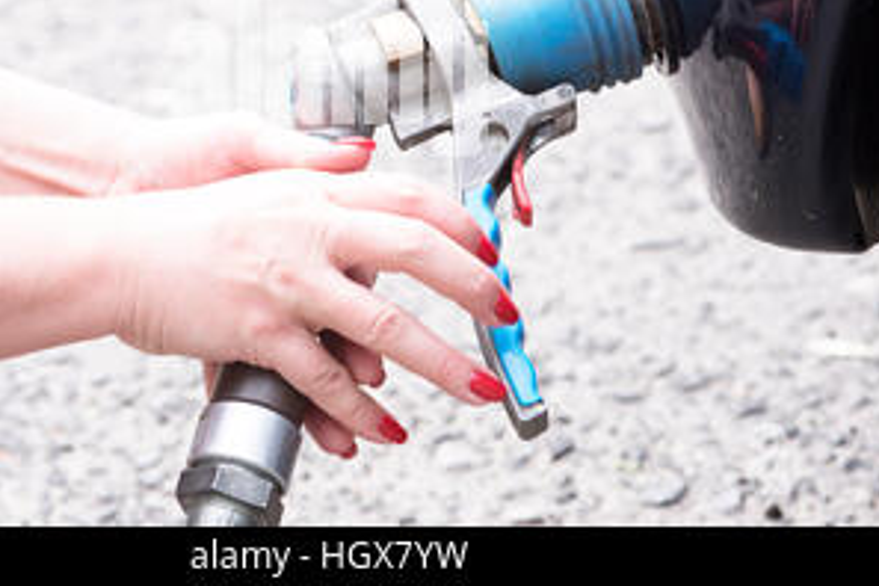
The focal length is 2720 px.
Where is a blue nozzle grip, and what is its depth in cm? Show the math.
Position in the image: (507, 335)
Edges: (480, 187), (528, 436)
Size in pixels = sqrt((528 - 480)^2 + (436 - 187)^2) = 254 px
Physical size: about 10.1 cm
Depth = focal length * physical size / size in pixels = 2720 * 10.1 / 254 = 108.2 cm
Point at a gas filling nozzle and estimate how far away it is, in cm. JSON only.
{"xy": [492, 128], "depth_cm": 112.6}
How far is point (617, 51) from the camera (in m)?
1.159
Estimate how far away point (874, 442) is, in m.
1.495
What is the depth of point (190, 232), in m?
1.089
